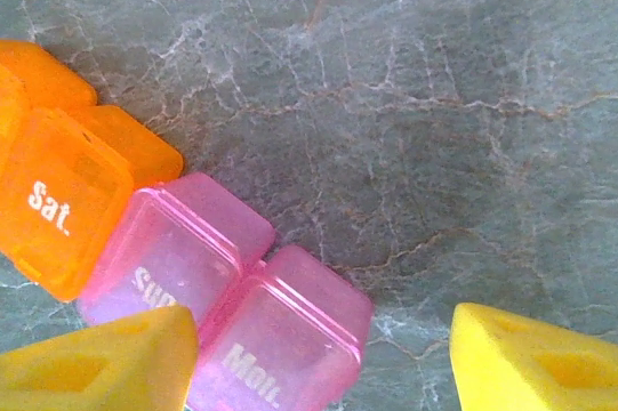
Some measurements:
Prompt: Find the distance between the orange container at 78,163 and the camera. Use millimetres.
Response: 93

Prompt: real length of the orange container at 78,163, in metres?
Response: 0.042

